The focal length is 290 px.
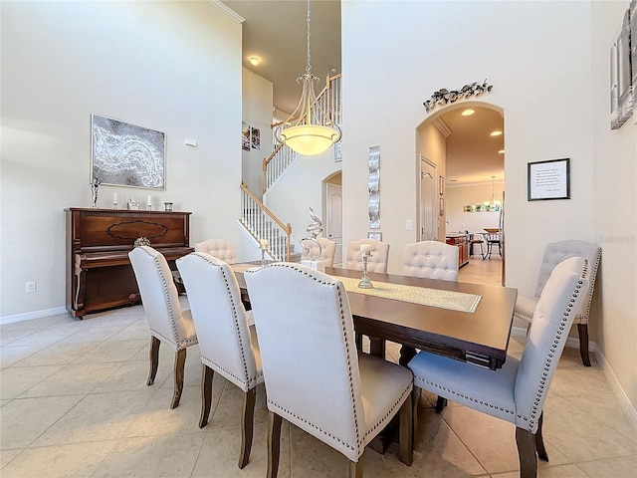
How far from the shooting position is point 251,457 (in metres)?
1.39

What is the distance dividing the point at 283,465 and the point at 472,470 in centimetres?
86

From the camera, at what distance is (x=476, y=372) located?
1304 millimetres

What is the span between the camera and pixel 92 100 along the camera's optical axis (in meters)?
3.84

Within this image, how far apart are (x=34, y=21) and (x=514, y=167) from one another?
571 cm

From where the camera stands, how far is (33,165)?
338cm

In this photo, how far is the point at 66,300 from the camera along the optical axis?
145 inches

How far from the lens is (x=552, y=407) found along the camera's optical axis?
5.71 feet

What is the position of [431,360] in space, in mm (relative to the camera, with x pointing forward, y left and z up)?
(1421, -561, -606)

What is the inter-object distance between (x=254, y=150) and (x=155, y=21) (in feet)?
11.1

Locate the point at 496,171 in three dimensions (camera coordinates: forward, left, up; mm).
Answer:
(9180, -5700, 2156)

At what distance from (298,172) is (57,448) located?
607 centimetres

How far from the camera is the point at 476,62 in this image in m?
3.12

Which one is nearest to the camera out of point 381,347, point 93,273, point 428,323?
point 428,323

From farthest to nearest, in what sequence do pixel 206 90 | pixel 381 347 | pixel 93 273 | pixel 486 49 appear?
pixel 206 90, pixel 93 273, pixel 486 49, pixel 381 347

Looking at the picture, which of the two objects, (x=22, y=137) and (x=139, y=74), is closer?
(x=22, y=137)

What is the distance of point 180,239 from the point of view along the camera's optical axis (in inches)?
175

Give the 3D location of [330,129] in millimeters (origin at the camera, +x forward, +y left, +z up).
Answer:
(2580, -112, 983)

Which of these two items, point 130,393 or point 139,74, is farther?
point 139,74

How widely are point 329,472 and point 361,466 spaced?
0.40m

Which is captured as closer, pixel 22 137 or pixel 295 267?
pixel 295 267

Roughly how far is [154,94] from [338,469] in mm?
5330

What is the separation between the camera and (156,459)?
137 centimetres
